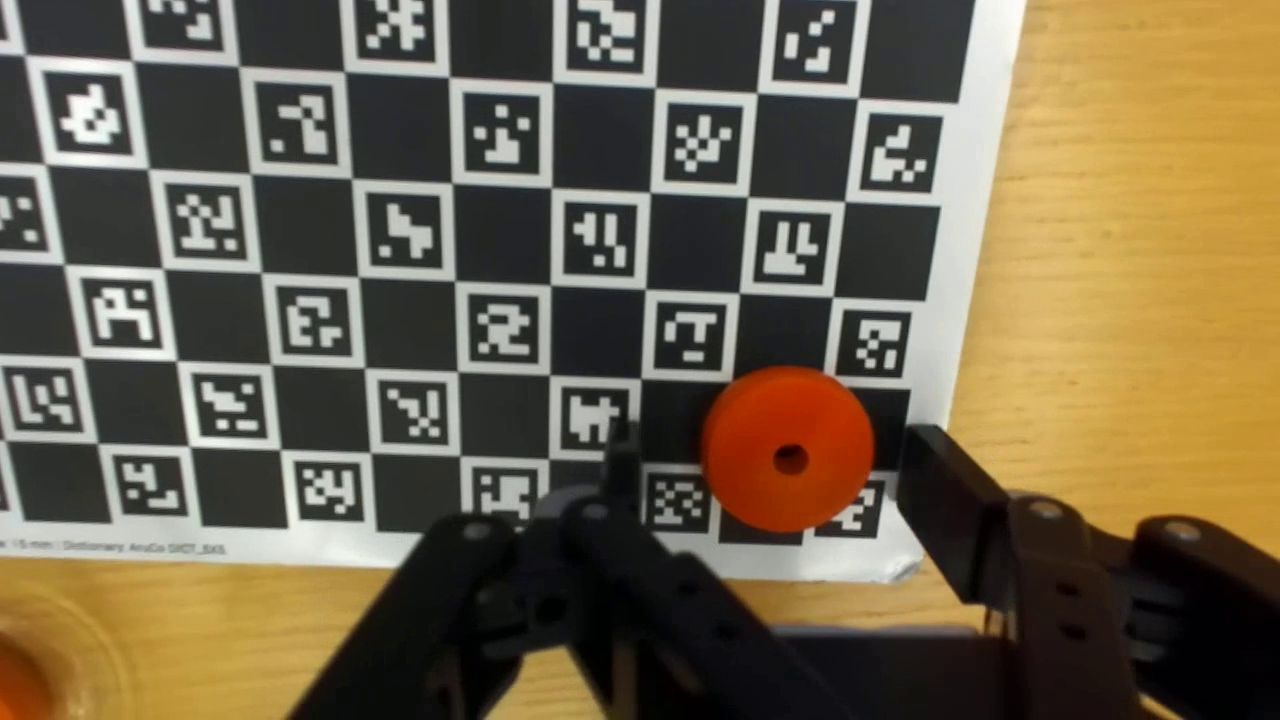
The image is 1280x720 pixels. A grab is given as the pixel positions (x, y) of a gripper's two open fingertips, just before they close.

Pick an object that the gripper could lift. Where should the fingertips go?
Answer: [[663, 496], [905, 385]]

